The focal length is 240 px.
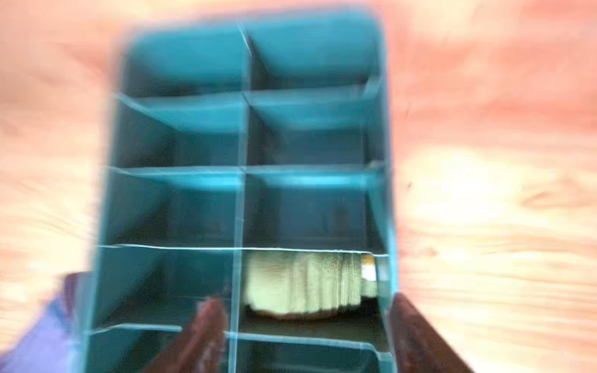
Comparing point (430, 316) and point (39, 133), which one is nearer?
point (430, 316)

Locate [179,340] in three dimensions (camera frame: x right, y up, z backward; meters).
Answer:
(-0.034, -0.042, -0.074)

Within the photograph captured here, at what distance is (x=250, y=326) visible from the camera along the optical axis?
0.657 feet

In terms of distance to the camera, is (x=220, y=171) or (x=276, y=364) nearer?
(x=220, y=171)

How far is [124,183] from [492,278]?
35.4 centimetres

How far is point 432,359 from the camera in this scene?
0.217 feet

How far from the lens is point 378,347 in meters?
0.169

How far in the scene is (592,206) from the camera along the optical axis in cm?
21.6

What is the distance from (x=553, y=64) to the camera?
9.09 inches

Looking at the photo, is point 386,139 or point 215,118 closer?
point 386,139

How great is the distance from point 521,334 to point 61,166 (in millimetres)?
541

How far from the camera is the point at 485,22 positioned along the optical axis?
24.6 cm

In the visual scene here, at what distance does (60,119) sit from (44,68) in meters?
0.085

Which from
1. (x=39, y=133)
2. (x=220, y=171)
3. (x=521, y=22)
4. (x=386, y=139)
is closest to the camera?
(x=386, y=139)

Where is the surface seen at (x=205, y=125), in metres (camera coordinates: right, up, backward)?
(-0.102, 0.063, -0.265)

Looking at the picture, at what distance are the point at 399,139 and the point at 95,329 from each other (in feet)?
1.041

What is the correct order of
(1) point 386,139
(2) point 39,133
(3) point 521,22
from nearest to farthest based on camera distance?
1. (1) point 386,139
2. (3) point 521,22
3. (2) point 39,133

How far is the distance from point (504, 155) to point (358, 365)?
241mm

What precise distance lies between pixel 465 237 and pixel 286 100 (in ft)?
0.693

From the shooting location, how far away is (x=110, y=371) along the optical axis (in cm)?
22.7

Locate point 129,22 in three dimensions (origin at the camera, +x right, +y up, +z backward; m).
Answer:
(-0.236, 0.216, -0.330)

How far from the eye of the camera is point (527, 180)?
22.7cm

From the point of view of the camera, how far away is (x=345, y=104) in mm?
208
